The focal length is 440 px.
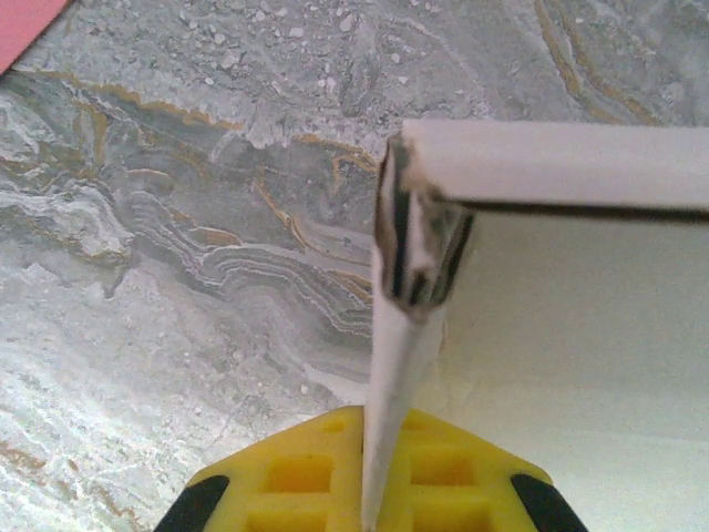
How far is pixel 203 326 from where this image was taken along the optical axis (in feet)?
0.471

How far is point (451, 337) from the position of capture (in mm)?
130

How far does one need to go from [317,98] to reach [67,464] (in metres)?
0.153

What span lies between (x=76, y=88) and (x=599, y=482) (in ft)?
0.683

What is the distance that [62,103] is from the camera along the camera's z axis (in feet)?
0.465

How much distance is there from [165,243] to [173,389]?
0.049 m

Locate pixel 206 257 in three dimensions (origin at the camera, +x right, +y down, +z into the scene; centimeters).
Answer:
(-5.0, -0.3, 14.2)

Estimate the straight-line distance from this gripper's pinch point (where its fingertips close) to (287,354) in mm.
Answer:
55

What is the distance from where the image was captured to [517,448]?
134 millimetres

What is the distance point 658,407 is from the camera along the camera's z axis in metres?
0.127

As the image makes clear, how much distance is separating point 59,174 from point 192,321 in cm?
6.7

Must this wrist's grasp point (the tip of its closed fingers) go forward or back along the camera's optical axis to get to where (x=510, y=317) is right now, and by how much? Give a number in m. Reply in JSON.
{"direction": "forward", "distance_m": 0.034}

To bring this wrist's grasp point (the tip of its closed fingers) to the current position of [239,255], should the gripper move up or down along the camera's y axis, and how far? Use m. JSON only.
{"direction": "up", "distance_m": 0.039}

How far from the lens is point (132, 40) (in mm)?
138

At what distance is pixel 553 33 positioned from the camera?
0.416 ft

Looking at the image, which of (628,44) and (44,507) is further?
(44,507)

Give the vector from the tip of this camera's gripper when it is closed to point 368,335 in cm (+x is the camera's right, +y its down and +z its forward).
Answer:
(0.1, -1.3, 4.6)

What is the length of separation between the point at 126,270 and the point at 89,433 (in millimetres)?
60

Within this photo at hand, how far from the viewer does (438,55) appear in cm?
13.0

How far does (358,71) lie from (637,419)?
134mm

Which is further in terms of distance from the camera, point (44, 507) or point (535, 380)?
point (44, 507)

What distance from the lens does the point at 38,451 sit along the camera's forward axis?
153 millimetres

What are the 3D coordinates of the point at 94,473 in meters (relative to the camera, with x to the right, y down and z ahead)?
(-0.093, 0.073, 0.151)

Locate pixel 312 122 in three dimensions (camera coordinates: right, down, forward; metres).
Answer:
(-0.015, -0.045, 0.135)
